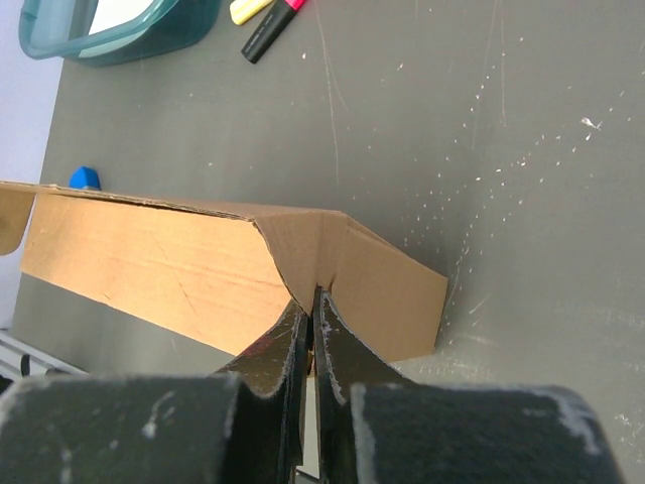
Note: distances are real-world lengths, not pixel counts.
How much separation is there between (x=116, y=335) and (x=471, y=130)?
0.479m

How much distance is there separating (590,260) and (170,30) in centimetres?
49.6

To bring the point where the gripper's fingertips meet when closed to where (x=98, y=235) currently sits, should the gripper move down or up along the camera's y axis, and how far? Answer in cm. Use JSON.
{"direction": "up", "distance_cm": 2.6}

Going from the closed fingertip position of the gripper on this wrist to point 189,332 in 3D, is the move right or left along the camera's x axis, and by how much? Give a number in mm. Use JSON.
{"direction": "left", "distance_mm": 59}

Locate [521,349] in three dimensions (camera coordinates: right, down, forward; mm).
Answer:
(141, 74, 278)

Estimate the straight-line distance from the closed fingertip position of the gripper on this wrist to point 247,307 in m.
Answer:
0.037

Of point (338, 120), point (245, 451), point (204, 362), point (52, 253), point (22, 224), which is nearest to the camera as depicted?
point (245, 451)

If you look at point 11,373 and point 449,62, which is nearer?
point 449,62

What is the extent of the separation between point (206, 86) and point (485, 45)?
0.323 metres

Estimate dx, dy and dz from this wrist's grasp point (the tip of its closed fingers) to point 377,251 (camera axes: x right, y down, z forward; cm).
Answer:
(2.9, -1.7, 3.5)

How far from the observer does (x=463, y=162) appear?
316mm

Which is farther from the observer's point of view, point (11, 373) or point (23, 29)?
point (11, 373)

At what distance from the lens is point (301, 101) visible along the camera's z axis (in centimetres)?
40.6

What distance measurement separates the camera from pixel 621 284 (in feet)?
0.835

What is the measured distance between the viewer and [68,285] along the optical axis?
0.804 ft

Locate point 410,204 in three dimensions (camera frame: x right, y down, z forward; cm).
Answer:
(7.4, -3.5, 33.3)

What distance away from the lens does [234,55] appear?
46.6cm

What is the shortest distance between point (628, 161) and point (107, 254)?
1.110 feet

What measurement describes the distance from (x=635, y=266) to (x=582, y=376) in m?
0.079

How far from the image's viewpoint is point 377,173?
352 millimetres

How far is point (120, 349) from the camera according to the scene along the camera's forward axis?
49.9cm

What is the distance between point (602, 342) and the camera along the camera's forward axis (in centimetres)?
25.6

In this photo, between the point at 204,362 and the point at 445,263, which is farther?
the point at 204,362

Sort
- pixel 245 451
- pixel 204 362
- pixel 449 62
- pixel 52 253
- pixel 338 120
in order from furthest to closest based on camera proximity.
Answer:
pixel 204 362
pixel 338 120
pixel 449 62
pixel 52 253
pixel 245 451

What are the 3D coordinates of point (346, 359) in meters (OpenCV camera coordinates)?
(0.005, 0.025, 0.085)

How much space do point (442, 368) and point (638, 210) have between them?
0.171m

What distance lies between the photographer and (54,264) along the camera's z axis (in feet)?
0.847
